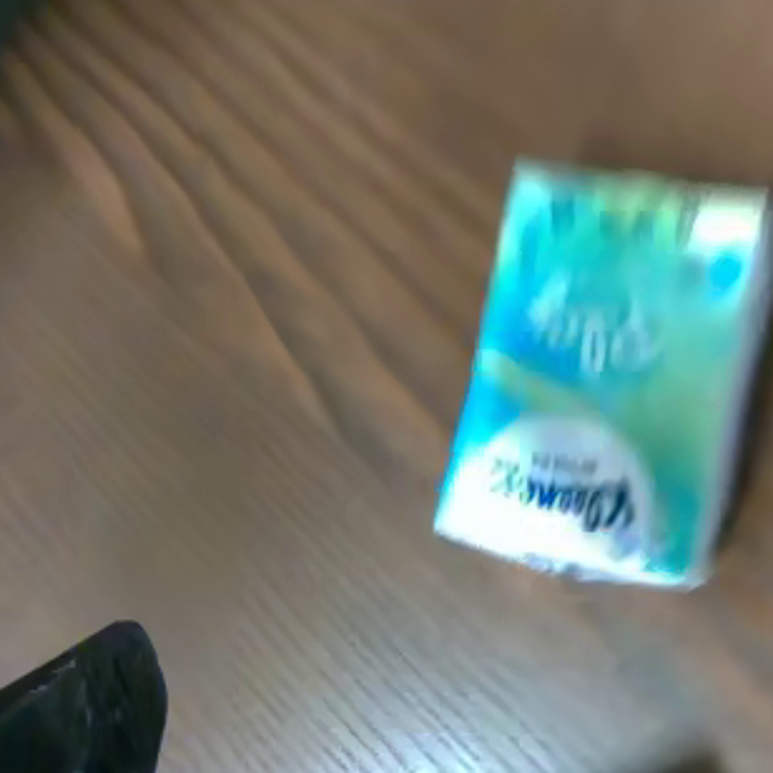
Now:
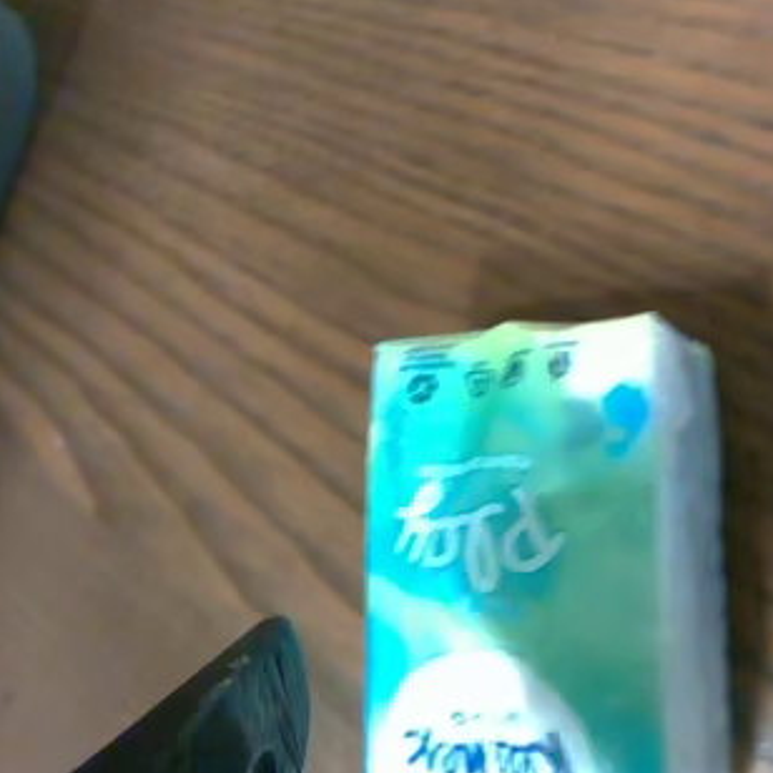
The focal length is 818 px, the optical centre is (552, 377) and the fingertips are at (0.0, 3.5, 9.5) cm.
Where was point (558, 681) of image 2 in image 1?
[637, 446]
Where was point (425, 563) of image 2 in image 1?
[543, 346]
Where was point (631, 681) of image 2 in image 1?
[688, 458]
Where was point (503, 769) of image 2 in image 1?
[570, 503]
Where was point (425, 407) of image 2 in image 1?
[560, 232]
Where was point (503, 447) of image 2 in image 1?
[625, 274]
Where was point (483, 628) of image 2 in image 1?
[581, 399]
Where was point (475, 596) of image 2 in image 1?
[582, 376]
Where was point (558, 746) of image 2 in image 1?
[624, 491]
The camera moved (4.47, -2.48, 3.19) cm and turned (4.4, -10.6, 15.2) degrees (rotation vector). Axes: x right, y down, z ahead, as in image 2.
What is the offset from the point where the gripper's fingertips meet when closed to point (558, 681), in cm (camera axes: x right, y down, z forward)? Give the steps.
Same point in image 1: (637, 446)
Lens distortion: small
Without the rotation = (637, 446) rotated by (-4.4, 10.6, -15.2) degrees = (819, 467)
Parallax in x = 819 - 558 = 261 px
Pixels from centre = 819 - 552 = 267 px
Depth = (focal length * move right - pixels from centre * move ahead) / parallax = (818 * 4.47 - 267 * 3.19) / 261 = (3656.46 - 851.73) / 261 = 2804.73 / 261 = 10.7 cm
Right of the camera = (x - centre x) * depth / focal length = (558 - 552) * 10.7 / 818 = 0.1 cm
Down from the camera = (y - centre y) * depth / focal length = (681 - 377) * 10.7 / 818 = 4.0 cm
Offset = (right, down, depth) - fingertips = (0.1, 4.0, 10.7) - (0.0, 3.5, 9.5) = (0.1, 0.5, 1.2) cm
Between the fingers? maybe
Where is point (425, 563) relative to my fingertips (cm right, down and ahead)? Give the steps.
Same point in image 1: (543, 346)
Lens distortion: small
Without the rotation = (543, 346) rotated by (-4.4, 10.6, -15.2) degrees = (694, 392)
Parallax in x = 694 - 425 = 269 px
Pixels from centre = 694 - 552 = 142 px
Depth = (focal length * move right - pixels from centre * move ahead) / parallax = (818 * 4.47 - 142 * 3.19) / 269 = (3656.46 - 452.98) / 269 = 3203.48 / 269 = 11.9 cm
Right of the camera = (x - centre x) * depth / focal length = (425 - 552) * 11.9 / 818 = -1.8 cm
Down from the camera = (y - centre y) * depth / focal length = (563 - 377) * 11.9 / 818 = 2.7 cm
Offset = (right, down, depth) - fingertips = (-1.8, 2.7, 11.9) - (0.0, 3.5, 9.5) = (-1.8, -0.8, 2.4) cm
Between the fingers? no
